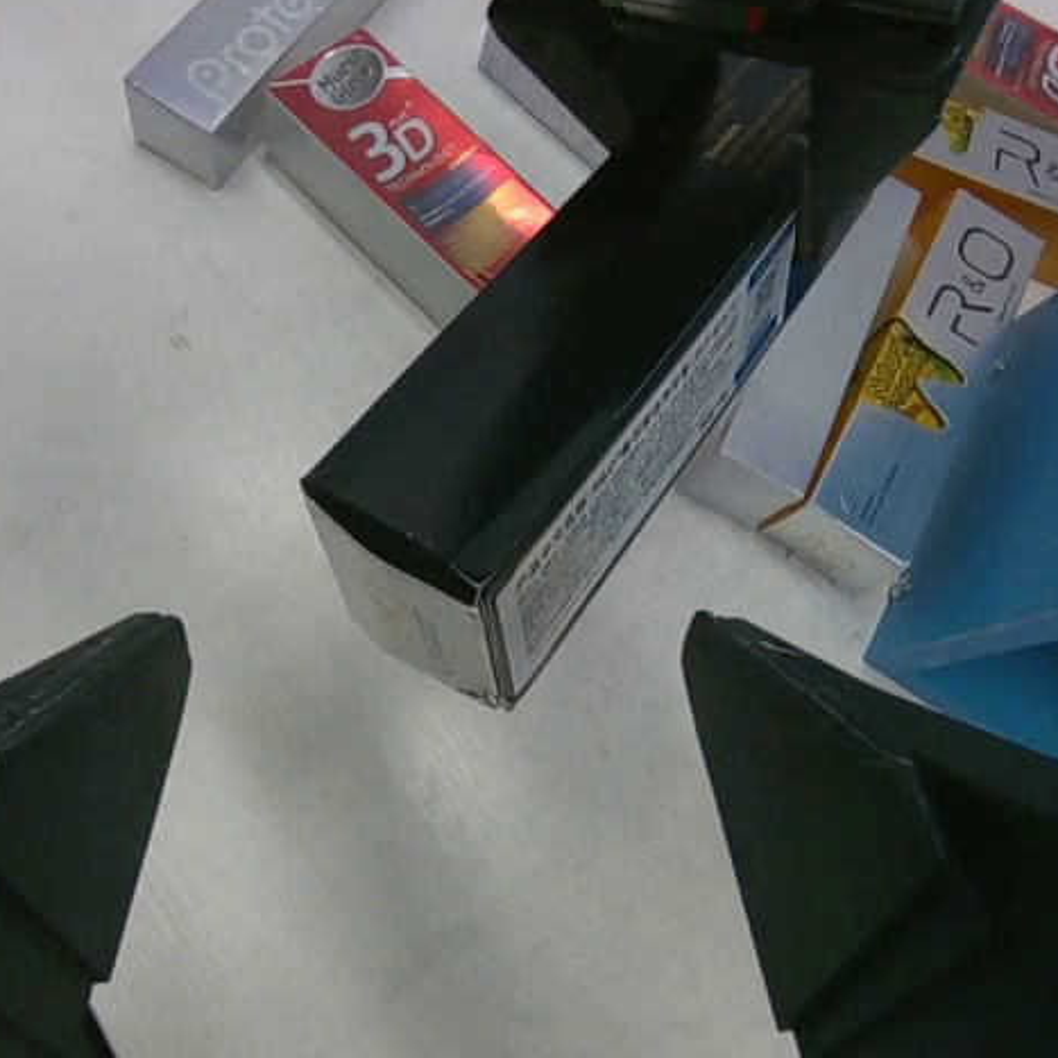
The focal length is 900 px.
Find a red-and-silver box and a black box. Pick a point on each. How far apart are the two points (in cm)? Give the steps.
Red-and-silver box: at (420, 191), depth ≈ 35.6 cm
Black box: at (474, 508), depth ≈ 14.2 cm
Difference across the image ≈ 12.8 cm
Depth difference = 35.6 - 14.2 = 21.4 cm
Straight-line distance = √(difference across the image² + depth difference²) = √(12.8² + 21.4²) = 24.9 cm
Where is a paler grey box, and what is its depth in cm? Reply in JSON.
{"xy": [198, 89], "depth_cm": 35.8}
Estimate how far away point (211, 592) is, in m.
0.33
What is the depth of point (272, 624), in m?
0.33
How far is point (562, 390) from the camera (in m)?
0.15
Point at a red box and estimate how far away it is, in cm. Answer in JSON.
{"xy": [1034, 73], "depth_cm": 43.5}
